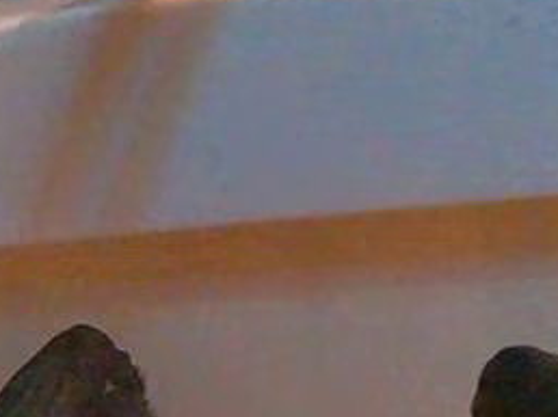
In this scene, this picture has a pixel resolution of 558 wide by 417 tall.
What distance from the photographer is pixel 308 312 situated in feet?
0.524

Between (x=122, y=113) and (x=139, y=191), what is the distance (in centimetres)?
1.4

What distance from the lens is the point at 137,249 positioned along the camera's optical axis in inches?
6.14

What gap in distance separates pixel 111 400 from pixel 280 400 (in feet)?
0.288

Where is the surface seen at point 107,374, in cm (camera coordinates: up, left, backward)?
(-1.8, 1.8, -9.0)

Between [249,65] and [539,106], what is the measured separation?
43mm

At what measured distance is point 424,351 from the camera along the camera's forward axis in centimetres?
16.1

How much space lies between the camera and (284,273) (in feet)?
0.508

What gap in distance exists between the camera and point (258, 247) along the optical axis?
152mm

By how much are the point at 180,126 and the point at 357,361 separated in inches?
2.27

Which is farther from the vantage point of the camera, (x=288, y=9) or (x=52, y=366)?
(x=288, y=9)

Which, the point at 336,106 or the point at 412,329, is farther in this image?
the point at 412,329

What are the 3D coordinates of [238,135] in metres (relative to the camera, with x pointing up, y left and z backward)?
(0.011, 0.006, -0.138)

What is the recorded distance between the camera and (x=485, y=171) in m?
0.136

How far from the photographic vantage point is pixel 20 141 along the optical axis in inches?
5.72

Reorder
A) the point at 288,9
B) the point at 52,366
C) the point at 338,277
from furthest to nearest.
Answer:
the point at 338,277 → the point at 288,9 → the point at 52,366

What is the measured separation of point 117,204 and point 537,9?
0.072 metres

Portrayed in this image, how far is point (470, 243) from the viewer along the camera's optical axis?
146 mm

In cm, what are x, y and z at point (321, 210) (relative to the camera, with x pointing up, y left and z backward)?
(-0.1, -0.7, -14.3)

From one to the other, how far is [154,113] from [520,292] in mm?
69

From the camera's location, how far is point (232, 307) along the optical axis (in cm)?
16.1

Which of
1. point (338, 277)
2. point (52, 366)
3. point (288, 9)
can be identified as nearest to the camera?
point (52, 366)

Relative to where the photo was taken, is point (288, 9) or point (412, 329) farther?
point (412, 329)
